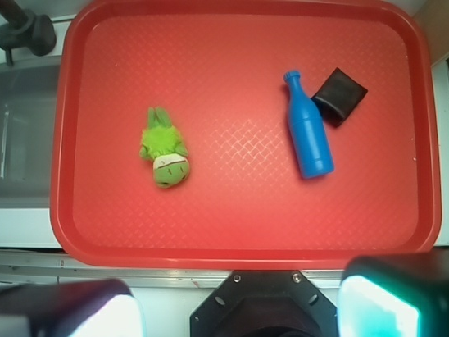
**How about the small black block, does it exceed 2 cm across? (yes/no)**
yes

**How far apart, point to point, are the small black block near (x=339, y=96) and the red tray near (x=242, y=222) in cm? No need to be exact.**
roughly 16 cm

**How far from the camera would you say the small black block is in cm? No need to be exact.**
roughly 26 cm

